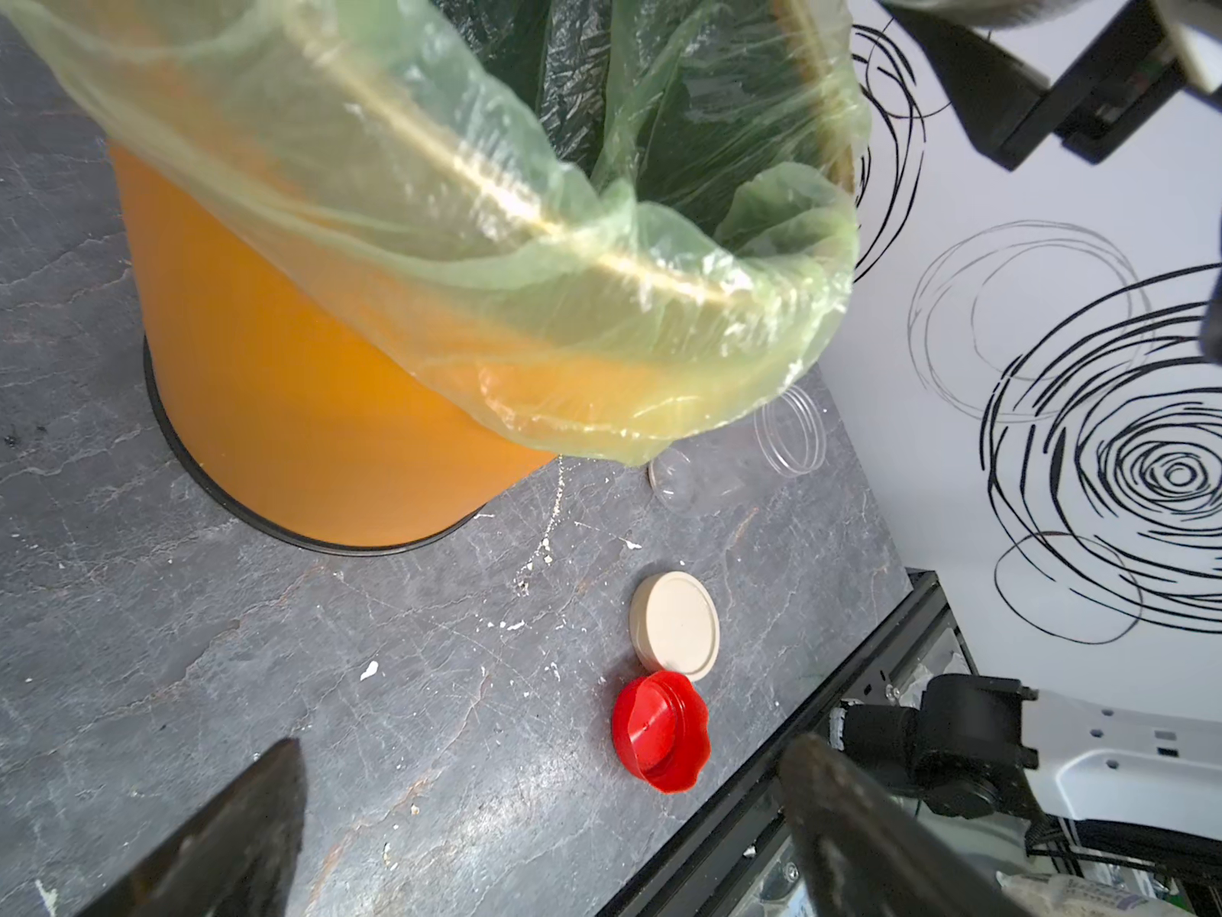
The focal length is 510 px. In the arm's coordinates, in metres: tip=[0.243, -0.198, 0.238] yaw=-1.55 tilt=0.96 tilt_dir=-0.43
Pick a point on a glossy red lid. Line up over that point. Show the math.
Glossy red lid: pixel (659, 717)
Spot straight below the gripper: (321, 699)
Error right in the image ≈ 0.239 m
Error up in the image ≈ -0.018 m
Image right, in the arm's axes = (cos(yaw), sin(yaw)) = (cos(-1.55), sin(-1.55)) = (0.021, -1.000)
Image up, in the arm's axes = (-sin(yaw), cos(yaw)) = (1.000, 0.021)
Move = error right × image right + error up × image up = 0.239 × (0.021, -1.000) + (-0.018) × (1.000, 0.021) = (-0.013, -0.239) m
New position = tip + move = (0.243, -0.198) + (-0.013, -0.239) = (0.230, -0.437) m
Length of the move = √((-0.013)² + (-0.239)²) = 0.239 m
Lined up already (within 0.02 m)? 0.239 ≥ 0.02, so no
